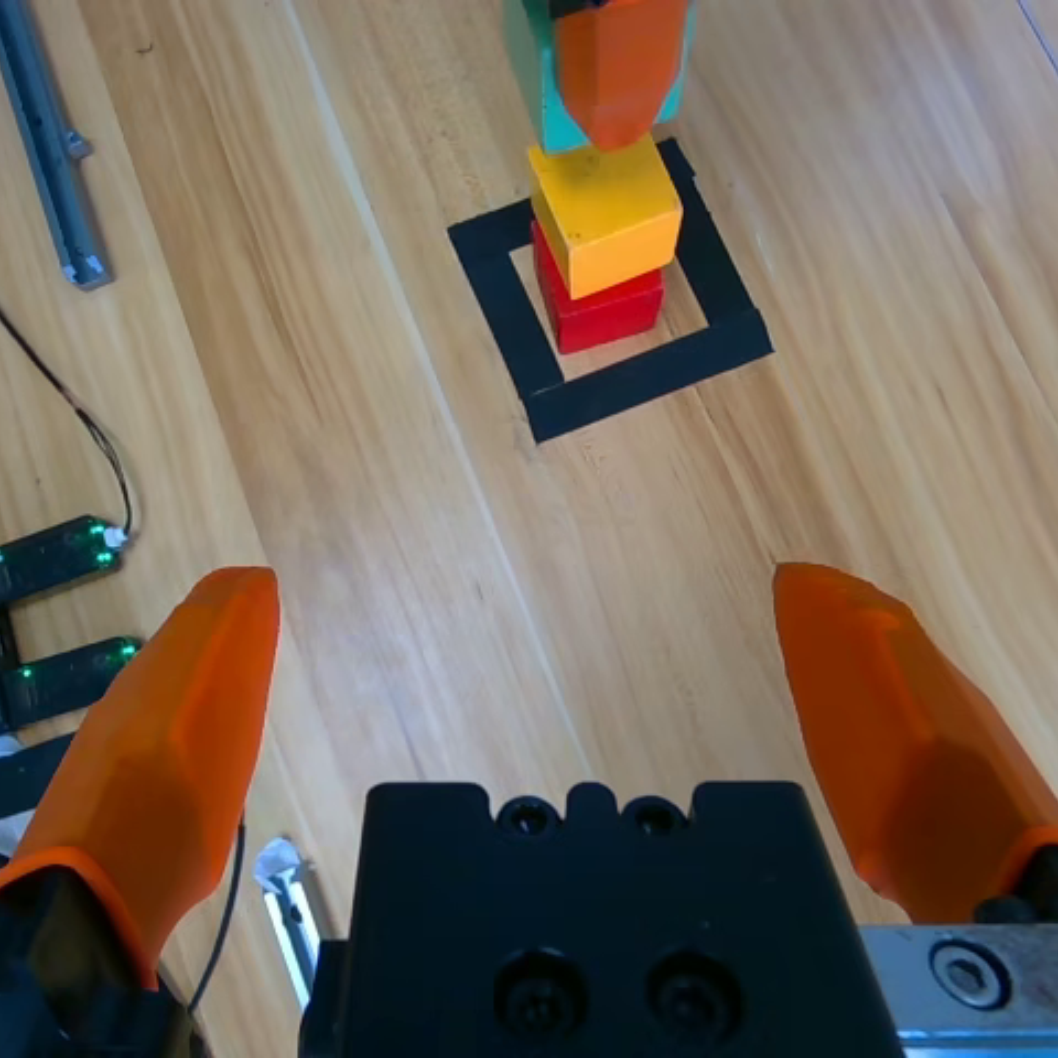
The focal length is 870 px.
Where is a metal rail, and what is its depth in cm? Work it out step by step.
Position in the image: (34, 131)
Endpoints: (24, 149), (77, 132)
Size in the image = sqrt((77 - 24)**2 + (149 - 132)**2) = 56 px
True size ~ 2.3 cm
Depth = focal length * true size / size in the image = 870 * 2.3 / 56 = 35.7 cm
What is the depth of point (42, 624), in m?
0.357
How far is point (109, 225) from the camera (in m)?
0.379
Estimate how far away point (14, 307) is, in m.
0.377
